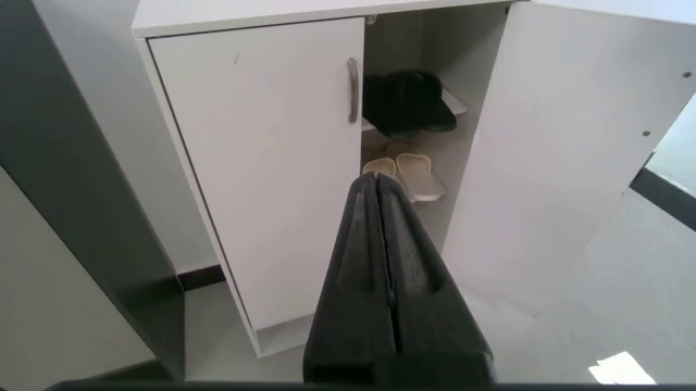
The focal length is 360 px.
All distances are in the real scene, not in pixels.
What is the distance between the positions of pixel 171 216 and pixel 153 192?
0.086 meters

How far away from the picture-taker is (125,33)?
2.074ft

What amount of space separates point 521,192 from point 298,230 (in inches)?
17.03

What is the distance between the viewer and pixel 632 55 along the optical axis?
471 millimetres

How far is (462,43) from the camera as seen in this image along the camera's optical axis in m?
0.682

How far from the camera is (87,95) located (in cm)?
68.0

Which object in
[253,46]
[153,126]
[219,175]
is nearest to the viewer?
[253,46]

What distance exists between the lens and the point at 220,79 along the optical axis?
1.445 feet

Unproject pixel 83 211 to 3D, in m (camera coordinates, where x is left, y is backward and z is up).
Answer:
(0.428, -0.589, -0.012)

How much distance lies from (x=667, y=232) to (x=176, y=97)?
5.417 ft

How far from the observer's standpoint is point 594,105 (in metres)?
0.531

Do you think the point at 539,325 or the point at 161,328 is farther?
the point at 539,325

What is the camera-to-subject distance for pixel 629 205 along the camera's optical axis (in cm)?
137.2

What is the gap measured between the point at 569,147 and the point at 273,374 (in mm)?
835

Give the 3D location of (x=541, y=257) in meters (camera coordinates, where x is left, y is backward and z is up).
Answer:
(-0.406, -0.740, -0.112)

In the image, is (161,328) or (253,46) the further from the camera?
(161,328)

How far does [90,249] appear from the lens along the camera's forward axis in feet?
1.922
